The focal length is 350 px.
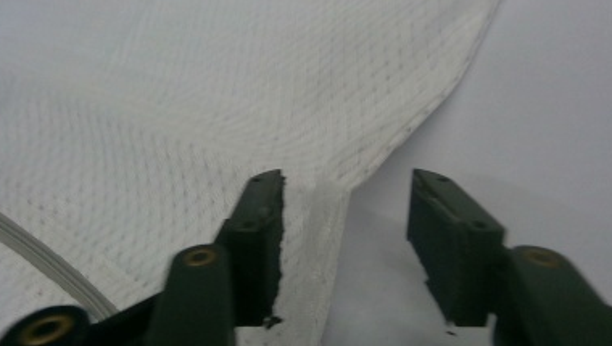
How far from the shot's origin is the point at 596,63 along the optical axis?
138 millimetres

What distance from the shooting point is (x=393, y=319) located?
119mm

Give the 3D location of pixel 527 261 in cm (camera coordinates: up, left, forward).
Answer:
(-1.7, -4.3, 6.5)

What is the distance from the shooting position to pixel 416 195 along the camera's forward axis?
90 mm

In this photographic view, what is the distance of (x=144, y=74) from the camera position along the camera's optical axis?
7.76 inches

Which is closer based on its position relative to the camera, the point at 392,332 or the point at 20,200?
the point at 392,332

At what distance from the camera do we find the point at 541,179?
0.125m

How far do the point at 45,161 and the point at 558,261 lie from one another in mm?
223

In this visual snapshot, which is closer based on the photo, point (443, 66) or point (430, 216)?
point (430, 216)

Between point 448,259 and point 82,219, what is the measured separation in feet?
0.542

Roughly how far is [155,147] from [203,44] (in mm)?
68

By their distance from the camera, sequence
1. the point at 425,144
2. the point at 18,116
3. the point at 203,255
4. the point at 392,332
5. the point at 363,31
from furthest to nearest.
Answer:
the point at 18,116, the point at 363,31, the point at 425,144, the point at 392,332, the point at 203,255

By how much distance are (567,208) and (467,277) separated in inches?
3.05

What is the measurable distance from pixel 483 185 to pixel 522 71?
55 millimetres

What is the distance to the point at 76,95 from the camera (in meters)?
0.200

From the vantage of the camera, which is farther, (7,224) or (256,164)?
(7,224)

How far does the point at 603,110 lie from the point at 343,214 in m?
0.108

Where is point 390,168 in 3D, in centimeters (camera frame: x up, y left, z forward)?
(0.2, -3.3, 13.7)

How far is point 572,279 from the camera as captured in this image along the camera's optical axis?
0.198 ft

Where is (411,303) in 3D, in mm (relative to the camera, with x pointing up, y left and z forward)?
(-46, -37, 120)

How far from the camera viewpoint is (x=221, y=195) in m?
0.141

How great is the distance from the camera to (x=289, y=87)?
0.171m

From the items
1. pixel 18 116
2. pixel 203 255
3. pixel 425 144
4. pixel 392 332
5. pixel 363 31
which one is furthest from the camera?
pixel 18 116
